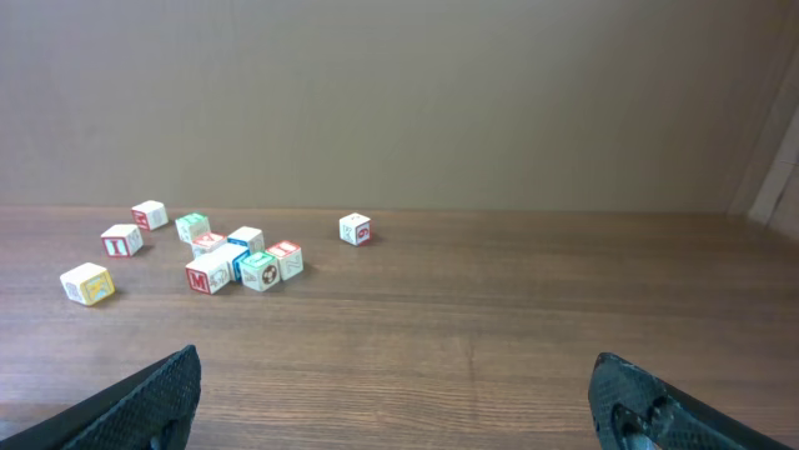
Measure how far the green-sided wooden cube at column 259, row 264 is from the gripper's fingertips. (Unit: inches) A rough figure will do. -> 14 in
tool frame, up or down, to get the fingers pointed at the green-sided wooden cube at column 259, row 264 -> down
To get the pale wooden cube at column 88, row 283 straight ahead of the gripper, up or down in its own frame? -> down
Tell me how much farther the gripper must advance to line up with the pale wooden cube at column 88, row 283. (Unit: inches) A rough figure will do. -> 11 in
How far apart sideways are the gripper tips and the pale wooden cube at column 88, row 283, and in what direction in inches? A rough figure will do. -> 12 in left
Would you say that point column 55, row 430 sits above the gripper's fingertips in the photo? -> no
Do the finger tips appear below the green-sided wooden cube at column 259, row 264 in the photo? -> yes
